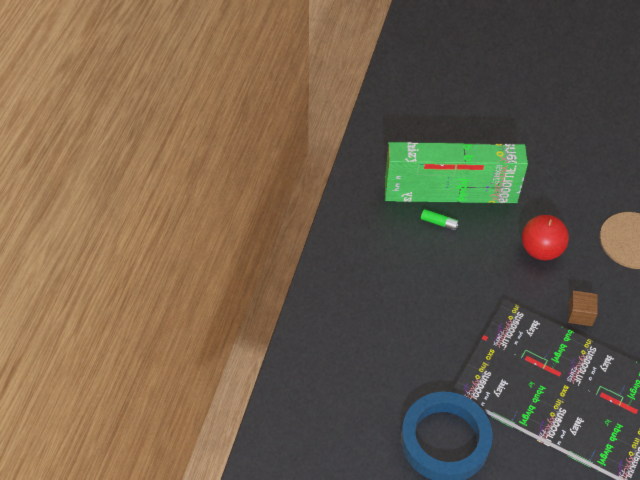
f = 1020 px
From this vantage point, how far off is the point at 434,162 (feet)? 4.5
Tell me the distance between the battery at 439,219 and the box at 455,172. In feet, please. 0.2
The box at 455,172 is how far from the camera (feet)? 4.5
what is distance of the block at 582,308 to the camera
In feet, please. 4.3
Roughly how far is the block at 582,308 from the point at 434,162 in the actual scene (feet)? 0.9
Estimate the distance between the camera and the point at 575,378. In feet, please. 4.1
Please estimate how far the point at 383,92 lies from the point at 328,159. In feet, please. 3.0
